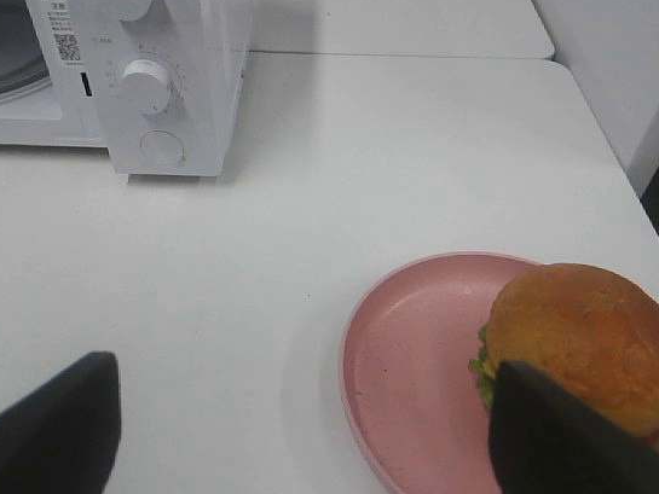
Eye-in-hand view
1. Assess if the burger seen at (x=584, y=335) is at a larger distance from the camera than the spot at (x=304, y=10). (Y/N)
N.
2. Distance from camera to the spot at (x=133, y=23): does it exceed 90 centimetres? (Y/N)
N.
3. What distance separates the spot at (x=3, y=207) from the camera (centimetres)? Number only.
50.1
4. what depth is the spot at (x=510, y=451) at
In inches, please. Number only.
4.4
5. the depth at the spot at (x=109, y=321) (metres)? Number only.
0.426
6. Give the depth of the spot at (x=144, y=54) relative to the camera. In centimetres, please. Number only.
43.3
